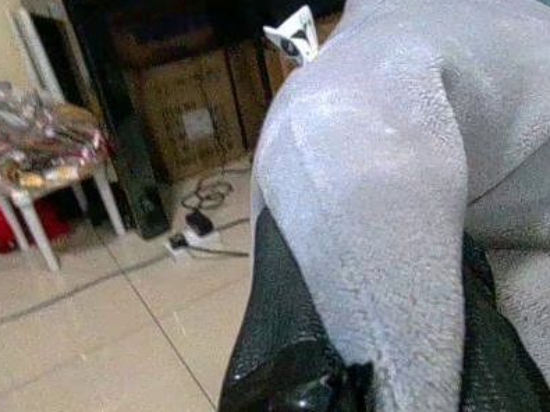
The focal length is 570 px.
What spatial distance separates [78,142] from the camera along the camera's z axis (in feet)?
4.704

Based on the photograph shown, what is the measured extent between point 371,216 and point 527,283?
0.045 metres

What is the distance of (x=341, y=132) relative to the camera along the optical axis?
7.0 centimetres

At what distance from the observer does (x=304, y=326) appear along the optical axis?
6.2cm

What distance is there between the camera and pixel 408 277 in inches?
2.33

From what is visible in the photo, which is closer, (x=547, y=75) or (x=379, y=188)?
(x=379, y=188)

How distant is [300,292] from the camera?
64mm

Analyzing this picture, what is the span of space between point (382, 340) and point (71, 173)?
145.4 centimetres

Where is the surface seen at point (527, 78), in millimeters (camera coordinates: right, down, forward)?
(44, -22, 94)

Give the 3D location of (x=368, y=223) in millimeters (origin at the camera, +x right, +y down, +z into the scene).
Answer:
(10, 2, 60)

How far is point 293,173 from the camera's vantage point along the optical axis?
70mm

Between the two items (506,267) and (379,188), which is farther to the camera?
(506,267)

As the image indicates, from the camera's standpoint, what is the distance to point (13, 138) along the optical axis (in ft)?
4.550

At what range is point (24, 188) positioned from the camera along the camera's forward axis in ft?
4.640

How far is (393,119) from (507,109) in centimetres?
3.1

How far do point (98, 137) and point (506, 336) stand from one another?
4.866 feet

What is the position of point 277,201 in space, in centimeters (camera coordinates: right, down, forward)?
(0.1, -0.1, 7.1)

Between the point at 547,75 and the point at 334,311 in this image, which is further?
the point at 547,75

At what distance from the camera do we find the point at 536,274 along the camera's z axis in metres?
0.091

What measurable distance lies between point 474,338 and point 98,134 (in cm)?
148.7
